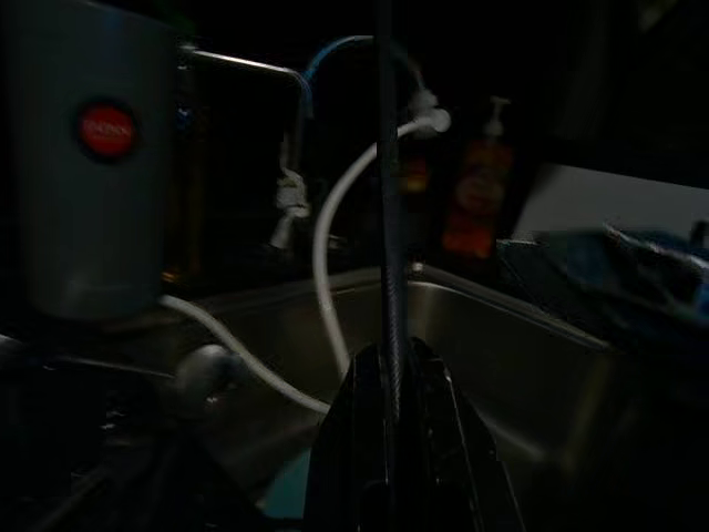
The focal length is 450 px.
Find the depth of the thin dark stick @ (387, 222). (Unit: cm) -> Around 10.3 centimetres
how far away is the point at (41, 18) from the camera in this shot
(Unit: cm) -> Around 29.4 centimetres
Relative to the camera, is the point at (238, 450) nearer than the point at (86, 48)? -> No
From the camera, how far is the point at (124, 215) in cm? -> Around 35.4 centimetres
